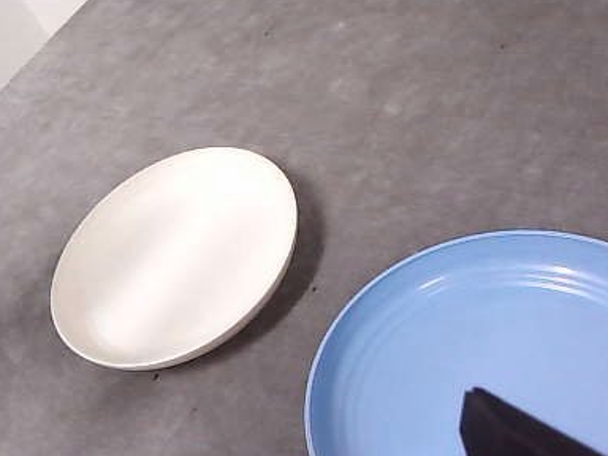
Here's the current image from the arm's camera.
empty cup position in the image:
Not found.
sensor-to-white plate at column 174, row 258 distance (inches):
21.3
